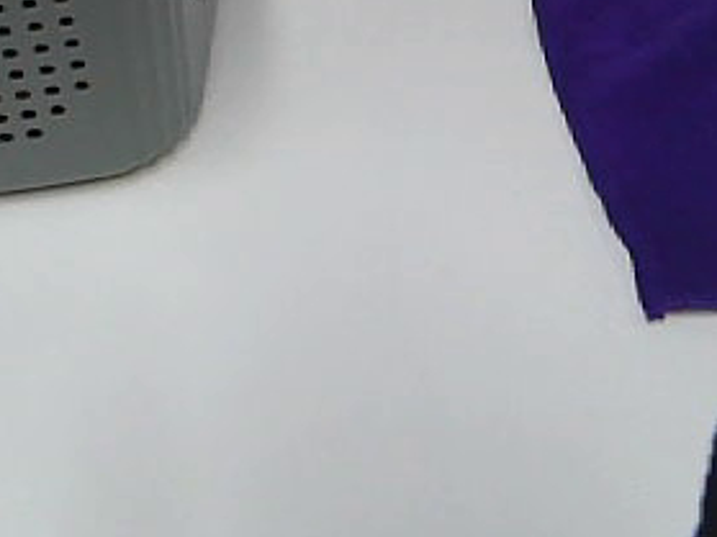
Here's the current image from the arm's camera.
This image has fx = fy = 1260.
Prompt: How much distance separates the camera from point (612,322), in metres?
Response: Around 0.432 metres.

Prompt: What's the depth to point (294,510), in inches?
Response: Approximately 15.4 inches.

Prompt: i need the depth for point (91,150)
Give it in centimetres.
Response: 44.9 centimetres from the camera.

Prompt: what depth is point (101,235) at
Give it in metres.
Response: It's about 0.455 metres away.

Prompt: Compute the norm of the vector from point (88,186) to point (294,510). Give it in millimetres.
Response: Straight line: 152 millimetres.

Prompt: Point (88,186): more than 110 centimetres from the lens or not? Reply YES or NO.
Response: NO

